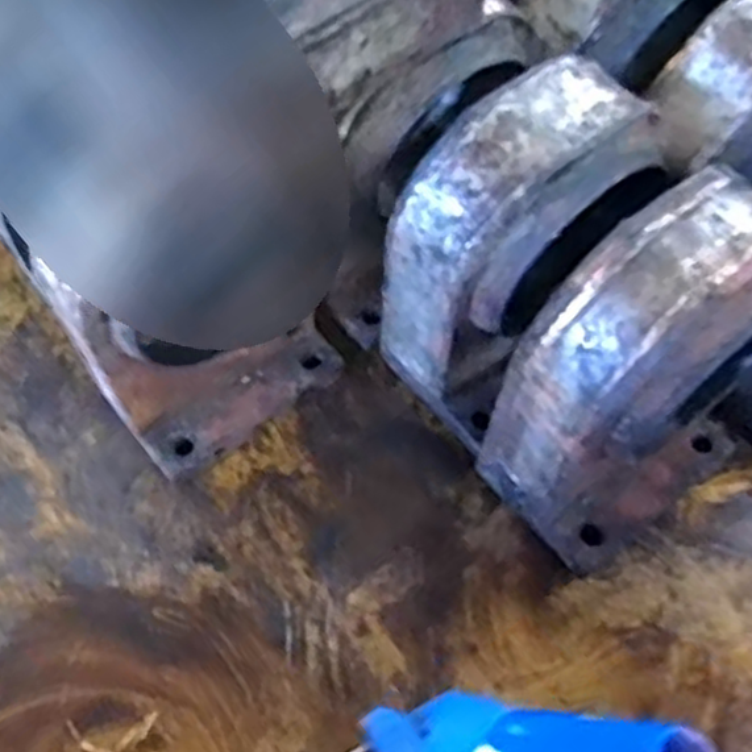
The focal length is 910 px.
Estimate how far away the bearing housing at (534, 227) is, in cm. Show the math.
Endpoints: (610, 77), (398, 378)
True size ≈ 31.0 cm
Size in the image = sqrt((610 - 398)^2 + (378 - 77)^2) = 368 px
Distance = focal length * true size / size in the image = 910 * 31.0 / 368 = 76.7 cm
